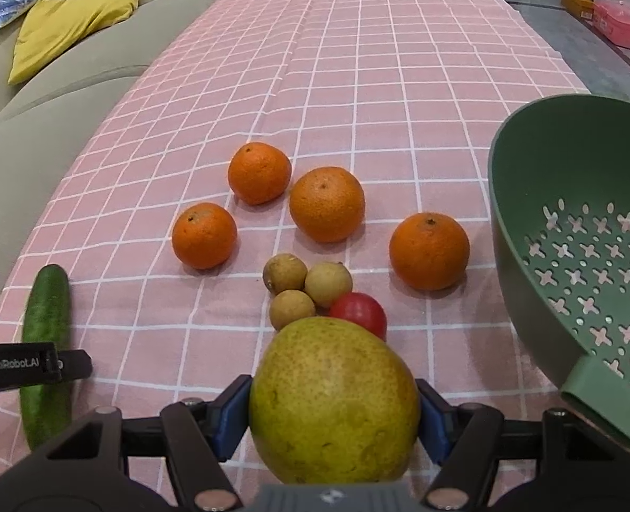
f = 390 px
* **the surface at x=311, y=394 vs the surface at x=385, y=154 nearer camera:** surface at x=311, y=394
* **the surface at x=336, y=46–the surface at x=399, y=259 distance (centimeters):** 36
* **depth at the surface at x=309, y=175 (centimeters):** 24
